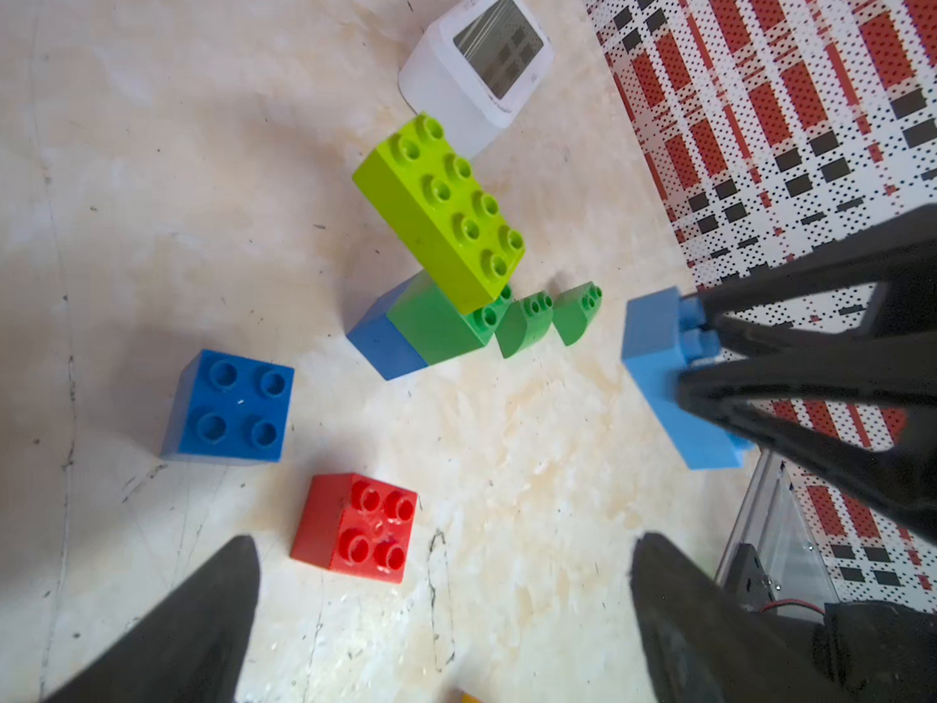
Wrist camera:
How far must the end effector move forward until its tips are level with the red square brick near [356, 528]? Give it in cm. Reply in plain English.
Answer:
The along-axis distance from the fingertips to the red square brick near [356, 528] works out to 4.7 centimetres.
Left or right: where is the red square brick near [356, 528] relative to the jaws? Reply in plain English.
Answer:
To grasp the red square brick near [356, 528], the jaws have to slide left.
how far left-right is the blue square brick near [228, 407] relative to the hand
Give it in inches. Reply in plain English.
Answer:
In the left-right direction, the blue square brick near [228, 407] is displaced from the claw by 2.8 inches to the left.
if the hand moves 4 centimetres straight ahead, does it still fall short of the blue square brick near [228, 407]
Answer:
yes
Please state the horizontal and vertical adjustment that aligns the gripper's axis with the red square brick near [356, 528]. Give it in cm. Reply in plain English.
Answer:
The sideways and vertical offset from the gripper's axis to the red square brick near [356, 528] is 3.2 centimetres to the left and 5.0 centimetres down.
